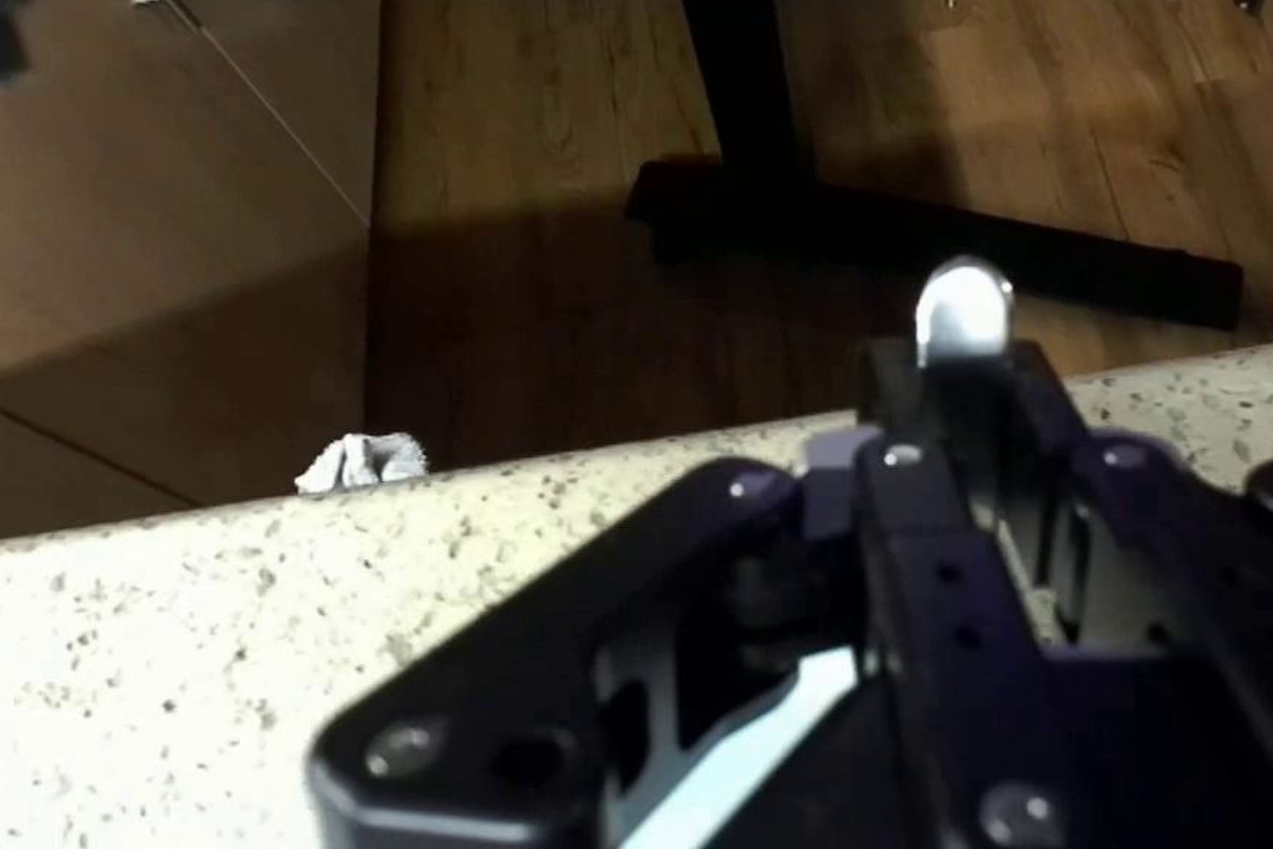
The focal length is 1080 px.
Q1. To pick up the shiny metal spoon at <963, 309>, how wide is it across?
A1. 14 mm

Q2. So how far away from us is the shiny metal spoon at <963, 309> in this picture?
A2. 157 mm

